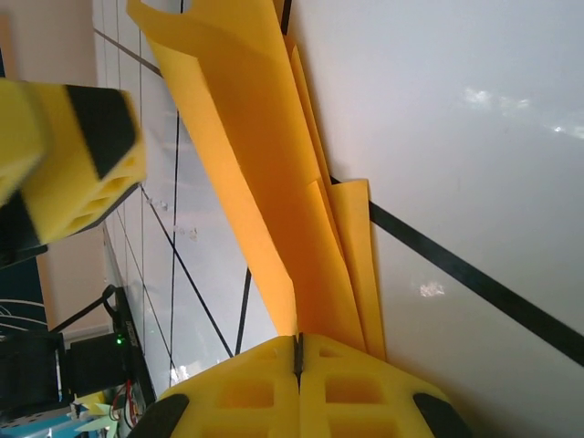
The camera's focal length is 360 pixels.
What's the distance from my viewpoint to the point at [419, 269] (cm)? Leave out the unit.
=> 7.0
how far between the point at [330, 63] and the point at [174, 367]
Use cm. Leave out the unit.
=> 25.6
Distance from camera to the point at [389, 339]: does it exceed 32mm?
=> Yes.
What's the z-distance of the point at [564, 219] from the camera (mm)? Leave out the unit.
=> 48
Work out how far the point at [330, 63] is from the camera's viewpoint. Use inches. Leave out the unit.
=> 3.4
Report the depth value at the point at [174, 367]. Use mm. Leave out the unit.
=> 270
